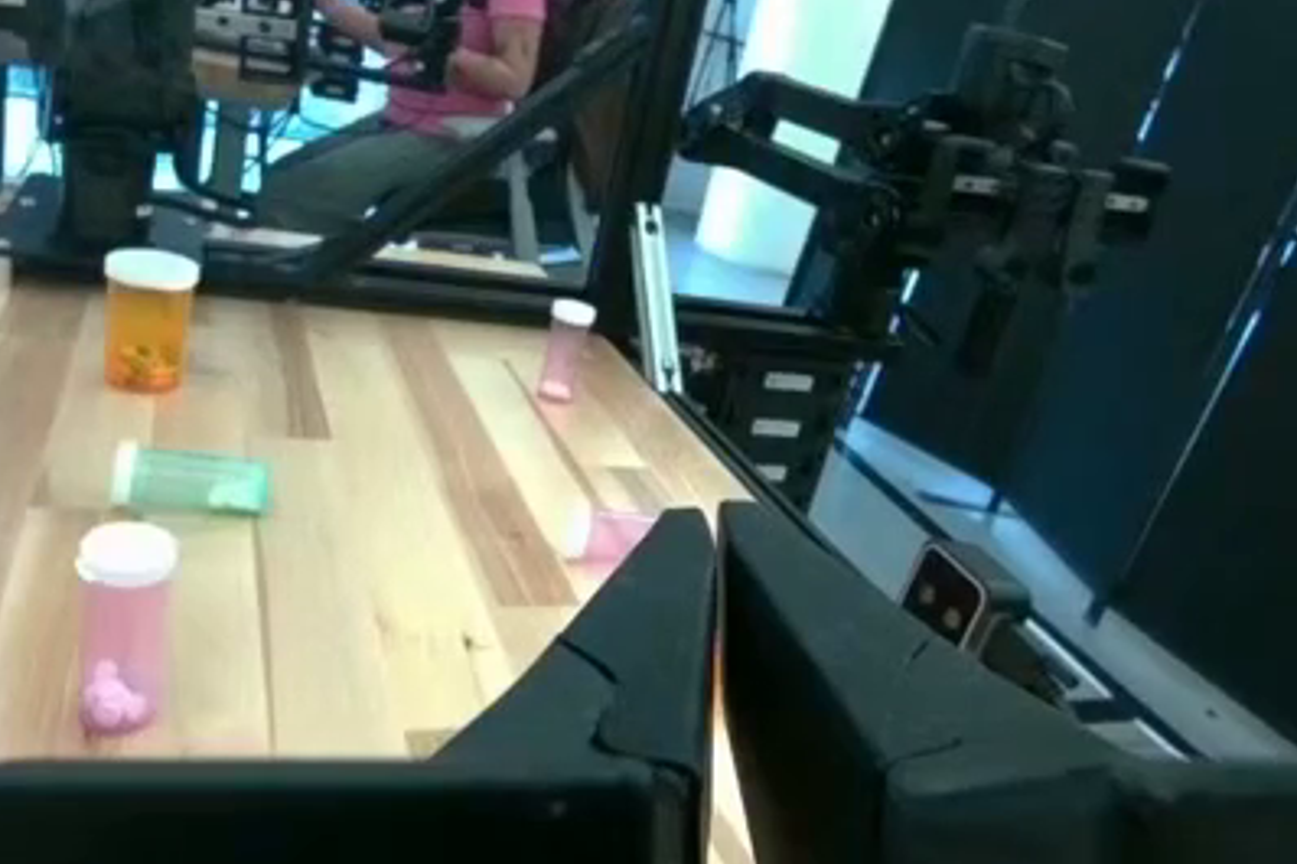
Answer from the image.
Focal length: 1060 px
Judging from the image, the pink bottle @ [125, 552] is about 67 mm long.
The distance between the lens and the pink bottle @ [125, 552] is 314 mm.
